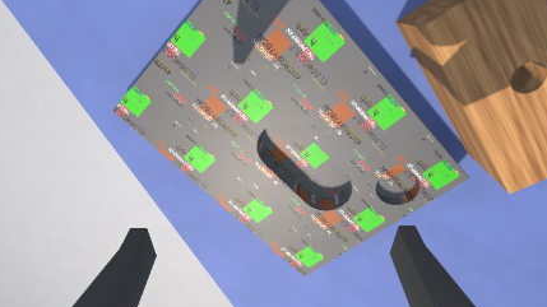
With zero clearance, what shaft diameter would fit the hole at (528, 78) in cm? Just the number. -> 1.7
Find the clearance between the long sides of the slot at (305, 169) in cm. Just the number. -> 4.1
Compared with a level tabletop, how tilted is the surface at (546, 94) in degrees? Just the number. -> 0
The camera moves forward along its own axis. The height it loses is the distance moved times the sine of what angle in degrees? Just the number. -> 62
